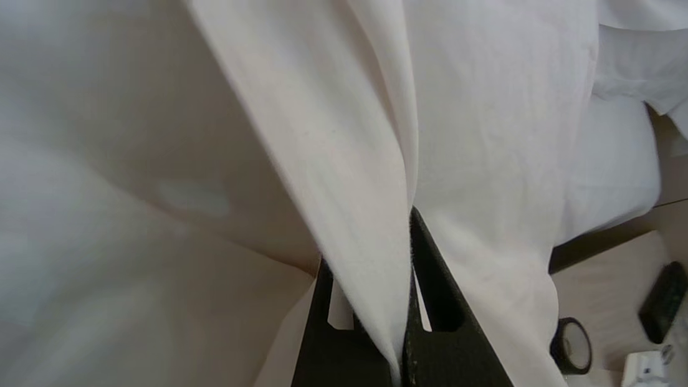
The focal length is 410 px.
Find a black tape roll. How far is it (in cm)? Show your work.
Position in the image: (572, 354)
Opposite edges: (571, 317), (571, 374)
Size in pixels = 374 - 317 = 57 px
Physical size ≈ 5.7 cm
Distance from the camera = focal length × physical size / size in pixels = 410 × 5.7 / 57 = 41.0 cm
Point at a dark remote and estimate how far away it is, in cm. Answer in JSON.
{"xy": [663, 301], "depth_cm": 51.7}
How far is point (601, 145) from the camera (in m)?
0.413
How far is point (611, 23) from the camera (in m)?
0.328
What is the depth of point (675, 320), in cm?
53.1
